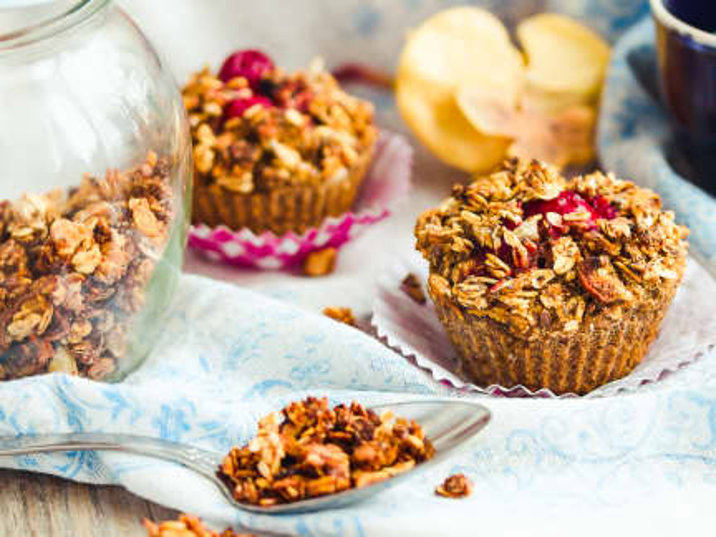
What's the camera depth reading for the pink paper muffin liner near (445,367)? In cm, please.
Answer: Roughly 44.5 centimetres.
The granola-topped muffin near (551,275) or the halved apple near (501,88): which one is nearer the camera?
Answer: The granola-topped muffin.
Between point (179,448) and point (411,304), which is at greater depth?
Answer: Point (411,304).
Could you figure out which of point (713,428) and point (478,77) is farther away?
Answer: Point (478,77).
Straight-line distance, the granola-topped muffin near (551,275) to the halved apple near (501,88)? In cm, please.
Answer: Roughly 13.6 centimetres.
